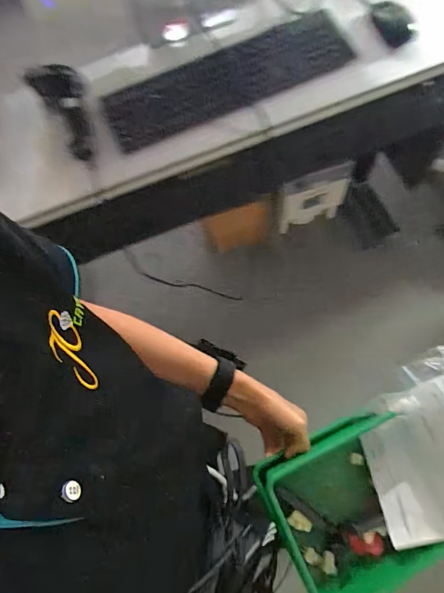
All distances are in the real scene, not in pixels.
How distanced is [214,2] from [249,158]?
381 millimetres

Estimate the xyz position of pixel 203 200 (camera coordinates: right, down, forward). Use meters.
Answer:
(-0.039, -0.207, 0.866)

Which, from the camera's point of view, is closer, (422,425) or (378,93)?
(422,425)

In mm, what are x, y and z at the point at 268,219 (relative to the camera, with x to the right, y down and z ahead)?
(158, -261, 1359)

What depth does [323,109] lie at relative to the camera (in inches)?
28.24

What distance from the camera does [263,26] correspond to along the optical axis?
838 mm

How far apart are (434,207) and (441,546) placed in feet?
4.351

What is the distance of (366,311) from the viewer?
1.492 m

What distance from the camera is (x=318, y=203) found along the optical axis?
151.1cm

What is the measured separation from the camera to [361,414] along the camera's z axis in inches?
19.75

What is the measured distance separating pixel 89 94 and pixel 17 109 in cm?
16.6

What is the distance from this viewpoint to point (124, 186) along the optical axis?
0.693 meters

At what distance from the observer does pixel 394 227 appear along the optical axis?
151.1 cm

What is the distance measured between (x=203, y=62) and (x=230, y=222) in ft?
2.065

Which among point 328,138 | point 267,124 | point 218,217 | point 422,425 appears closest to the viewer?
point 422,425

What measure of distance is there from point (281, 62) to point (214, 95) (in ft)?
0.457

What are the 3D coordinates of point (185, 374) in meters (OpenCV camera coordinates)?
(-0.043, 0.093, 0.476)

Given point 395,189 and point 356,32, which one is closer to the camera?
point 356,32

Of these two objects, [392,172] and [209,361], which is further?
[392,172]

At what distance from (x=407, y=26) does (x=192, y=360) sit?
0.740 m

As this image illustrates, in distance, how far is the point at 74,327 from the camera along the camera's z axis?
0.882 ft

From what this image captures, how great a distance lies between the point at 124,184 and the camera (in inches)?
27.24

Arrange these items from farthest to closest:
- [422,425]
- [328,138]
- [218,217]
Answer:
[218,217] → [328,138] → [422,425]
